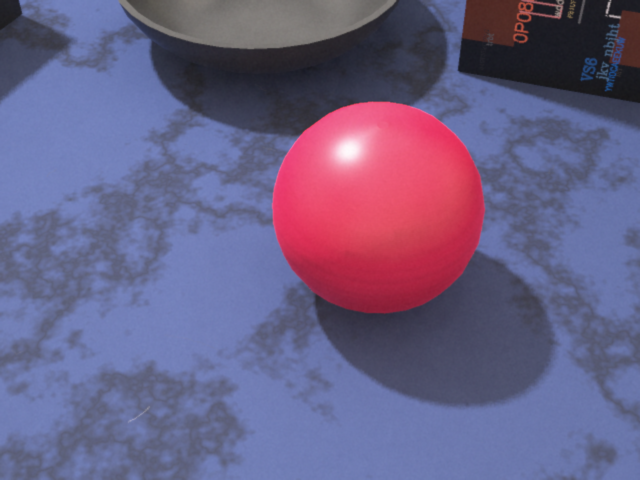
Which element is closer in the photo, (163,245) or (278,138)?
(163,245)

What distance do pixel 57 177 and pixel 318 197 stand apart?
5.24 inches

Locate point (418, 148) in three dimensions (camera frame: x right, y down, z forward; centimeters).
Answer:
(2.8, -2.6, 27.9)

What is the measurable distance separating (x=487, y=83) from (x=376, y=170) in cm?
15.3

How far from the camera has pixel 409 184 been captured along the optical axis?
27.4 cm

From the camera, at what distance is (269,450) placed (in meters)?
0.28

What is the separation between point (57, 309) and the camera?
0.32 m

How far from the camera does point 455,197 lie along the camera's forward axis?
0.920 ft

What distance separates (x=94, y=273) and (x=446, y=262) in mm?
124

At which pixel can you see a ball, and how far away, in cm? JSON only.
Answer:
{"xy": [378, 207], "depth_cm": 27.3}

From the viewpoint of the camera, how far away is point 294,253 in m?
0.29

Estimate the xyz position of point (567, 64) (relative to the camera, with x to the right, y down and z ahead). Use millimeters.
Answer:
(102, -72, 396)

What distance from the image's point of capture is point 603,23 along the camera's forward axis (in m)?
0.38

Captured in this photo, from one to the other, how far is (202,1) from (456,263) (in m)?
0.22

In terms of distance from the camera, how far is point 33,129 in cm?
38.7

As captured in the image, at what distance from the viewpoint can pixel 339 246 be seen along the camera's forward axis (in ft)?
0.91

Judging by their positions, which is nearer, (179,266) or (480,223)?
(480,223)

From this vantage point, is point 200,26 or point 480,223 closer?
point 480,223
